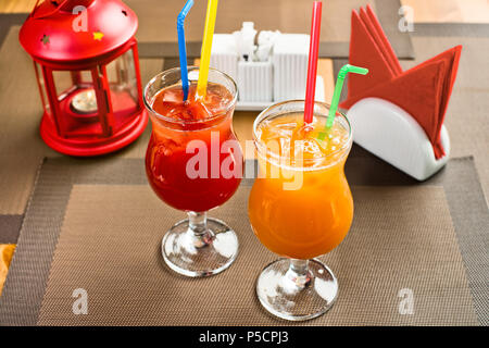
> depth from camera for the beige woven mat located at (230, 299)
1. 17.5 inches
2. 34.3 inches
2. 34.3 inches
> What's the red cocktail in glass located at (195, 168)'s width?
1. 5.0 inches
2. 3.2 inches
2. 3.2 inches
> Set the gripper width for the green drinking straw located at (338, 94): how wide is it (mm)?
5 millimeters
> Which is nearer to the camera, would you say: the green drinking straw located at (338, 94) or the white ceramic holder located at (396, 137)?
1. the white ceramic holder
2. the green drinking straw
2. the green drinking straw
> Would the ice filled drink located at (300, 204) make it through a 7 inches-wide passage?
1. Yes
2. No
1. Yes
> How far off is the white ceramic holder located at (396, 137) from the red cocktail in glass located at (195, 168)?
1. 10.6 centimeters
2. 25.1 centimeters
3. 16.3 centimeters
2. 25.1 centimeters
